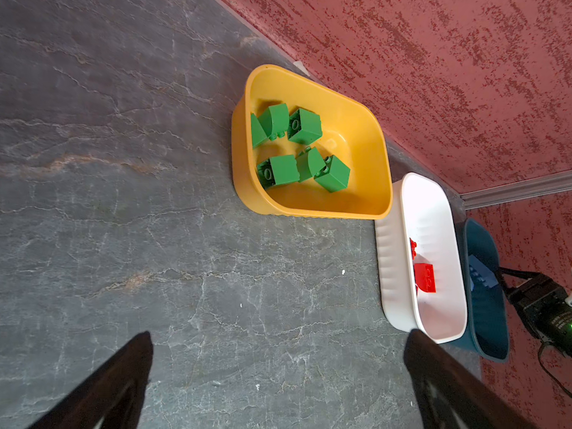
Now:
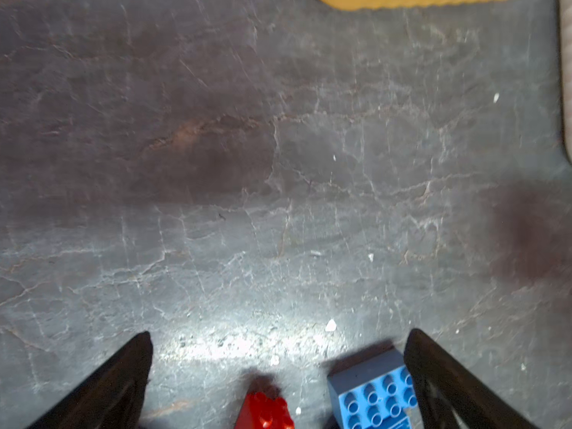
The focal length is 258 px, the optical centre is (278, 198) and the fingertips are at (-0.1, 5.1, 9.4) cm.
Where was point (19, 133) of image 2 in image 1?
out of view
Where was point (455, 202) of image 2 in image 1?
[318, 343]
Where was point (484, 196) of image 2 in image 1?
[336, 339]
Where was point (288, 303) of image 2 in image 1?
out of view
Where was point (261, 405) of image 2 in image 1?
out of view
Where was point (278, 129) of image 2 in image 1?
[205, 282]
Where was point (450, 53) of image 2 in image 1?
[318, 242]
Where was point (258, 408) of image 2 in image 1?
out of view
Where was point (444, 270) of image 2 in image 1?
[308, 398]
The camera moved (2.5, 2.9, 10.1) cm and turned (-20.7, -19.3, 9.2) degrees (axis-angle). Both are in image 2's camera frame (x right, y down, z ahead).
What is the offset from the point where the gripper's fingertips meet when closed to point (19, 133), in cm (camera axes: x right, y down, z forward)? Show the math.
Same point in image 1: out of view, so can't triangulate
Depth ≈ 14.7 cm
Right of the camera ≈ -14.8 cm
Down from the camera ≈ -3.5 cm
Offset = (right, down, depth) − fingertips = (-14.8, -3.5, 14.7) − (-0.1, 5.1, 9.4) = (-14.7, -8.6, 5.3) cm
Would the fingertips close on that exact spot? no
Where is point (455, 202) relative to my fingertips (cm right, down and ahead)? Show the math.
Same point in image 1: (318, 343)
Lens distortion: small
Corrected for the turn = (318, 343) rotated by (20.7, 19.3, -9.2) degrees = (421, 232)
Shift in x = 421 − 455 = -34 px
Pixels from centre = 421 − 278 = 143 px
Depth = (focal length × move right − pixels from centre × move ahead) / shift = (258 × 2.5 − 143 × 10.1) / (-34) = (645 − 1444.3) / (-34) = -799.3 / (-34) = 23.5 cm
Right of the camera = (x − centre x) × depth / focal length = (455 − 278) × 23.5 / 258 = 16.1 cm
Down from the camera = (y − centre y) × depth / focal length = (202 − 198) × 23.5 / 258 = 0.4 cm
Offset = (right, down, depth) − fingertips = (16.1, 0.4, 23.5) − (-0.1, 5.1, 9.4) = (16.2, -4.7, 14.1) cm
Would the fingertips close on that exact spot? no
